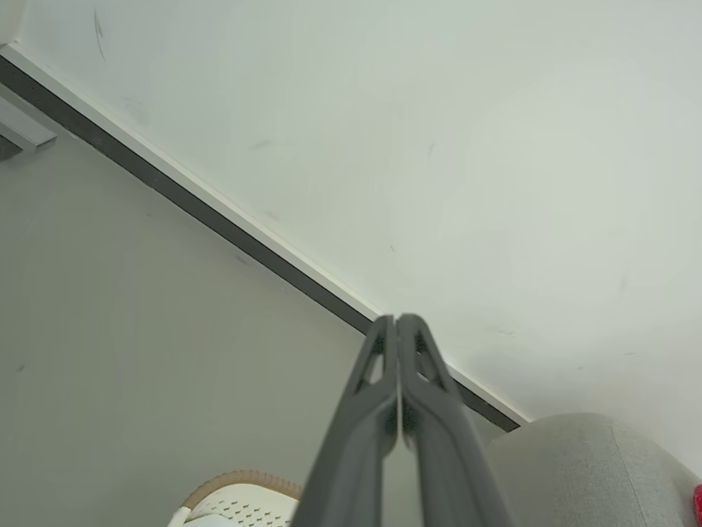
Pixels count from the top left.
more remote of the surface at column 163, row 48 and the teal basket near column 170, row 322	no teal basket visible
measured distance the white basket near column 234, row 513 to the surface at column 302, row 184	0.49 m
